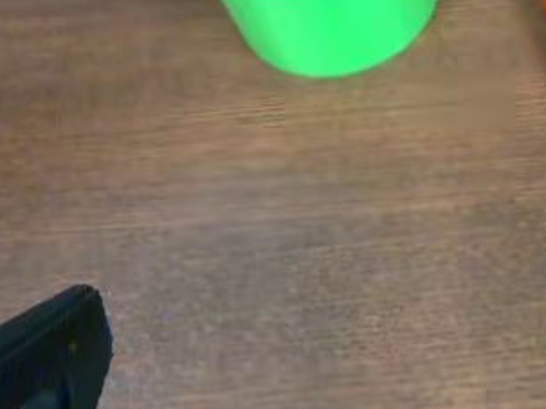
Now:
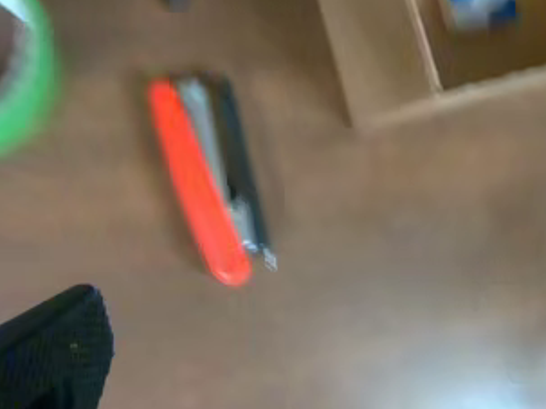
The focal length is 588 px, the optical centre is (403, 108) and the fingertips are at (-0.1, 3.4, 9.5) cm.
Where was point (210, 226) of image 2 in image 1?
out of view
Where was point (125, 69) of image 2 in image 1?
out of view
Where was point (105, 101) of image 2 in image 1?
[490, 9]
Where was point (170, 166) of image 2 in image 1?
out of view
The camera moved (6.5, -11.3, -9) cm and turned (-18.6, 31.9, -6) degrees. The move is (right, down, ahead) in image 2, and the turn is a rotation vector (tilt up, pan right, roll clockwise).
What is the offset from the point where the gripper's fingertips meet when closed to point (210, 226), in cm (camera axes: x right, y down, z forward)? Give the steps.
Match in image 1: out of view, so can't triangulate
Depth by eye ≈ 27.8 cm
Right of the camera = (x - centre x) * depth / focal length = (210 - 403) * 27.8 / 588 = -9.1 cm
Down from the camera = (y - centre y) * depth / focal length = (226 - 108) * 27.8 / 588 = 5.6 cm
Offset = (right, down, depth) - fingertips = (-9.1, 5.6, 27.8) - (-0.1, 3.4, 9.5) = (-9.0, 2.2, 18.3) cm
Between the fingers? no
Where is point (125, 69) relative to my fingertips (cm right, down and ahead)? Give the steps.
Match in image 1: out of view, so can't triangulate
Depth by eye ≈ 29.5 cm
Right of the camera ≈ -14.1 cm
Down from the camera ≈ -2.0 cm
Offset = (right, down, depth) - fingertips = (-14.1, -2.0, 29.5) - (-0.1, 3.4, 9.5) = (-14.0, -5.4, 20.0) cm
Between the fingers? no
